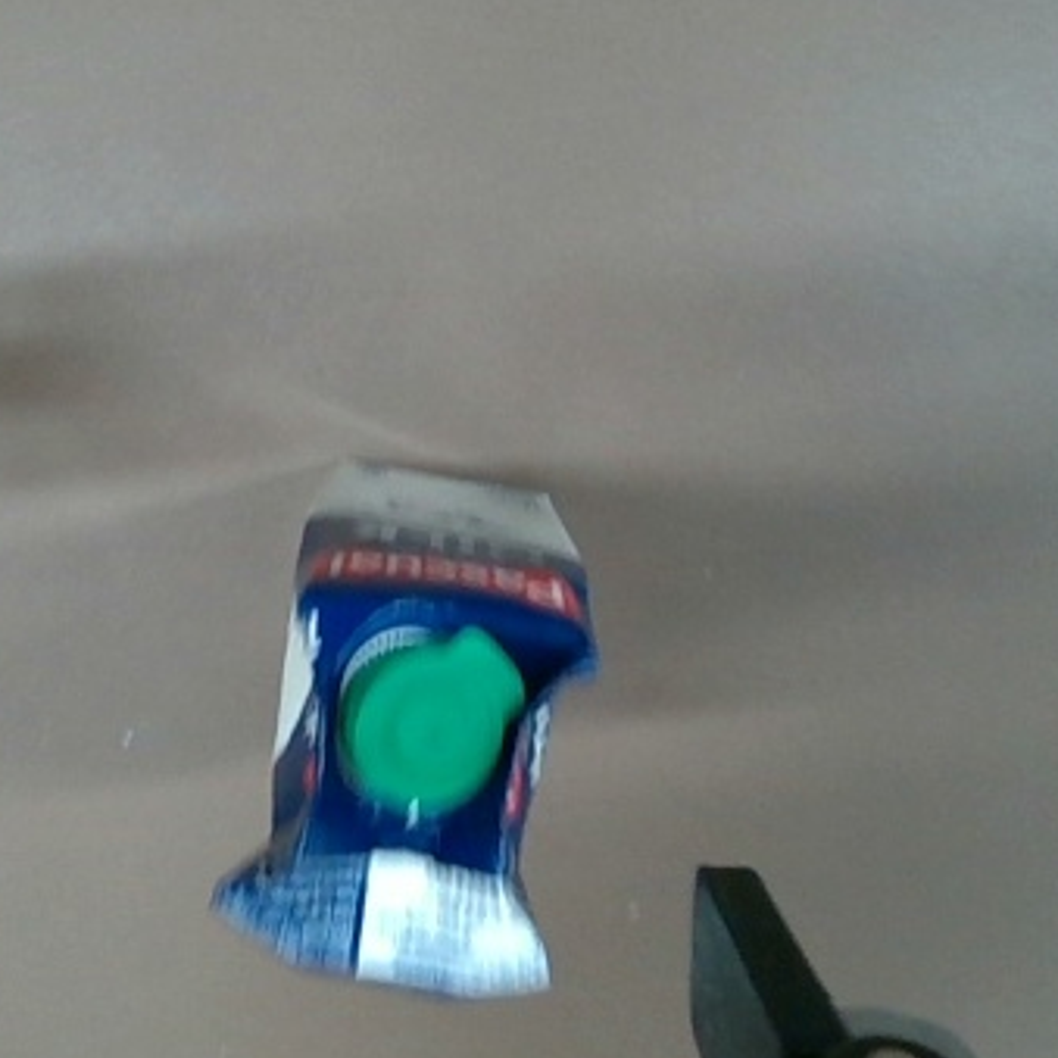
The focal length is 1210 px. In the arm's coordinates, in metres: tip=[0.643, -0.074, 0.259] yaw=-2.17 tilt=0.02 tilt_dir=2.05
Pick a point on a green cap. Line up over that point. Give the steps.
Green cap: pixel (426, 716)
Where the gripper would land: (361, 776)
Error right in the image ~ 0.012 m
Error up in the image ~ 0.011 m
Image right, in the arm's axes = (cos(yaw), sin(yaw)) = (cos(-2.17), sin(-2.17)) = (-0.564, -0.826)
Image up, in the arm's axes = (-sin(yaw), cos(yaw)) = (0.826, -0.564)
Move = error right * image right + error up * image up = 0.012 * (-0.564, -0.826) + 0.011 * (0.826, -0.564) = (0.002, -0.016) m
New position = tip + move = (0.643, -0.074) + (0.002, -0.016) = (0.645, -0.090) m
Length of the move = sqrt(0.002**2 + (-0.016)**2) = 0.016 m
Lined up before moving (within 0.02 m)? 0.016 < 0.02, so yes
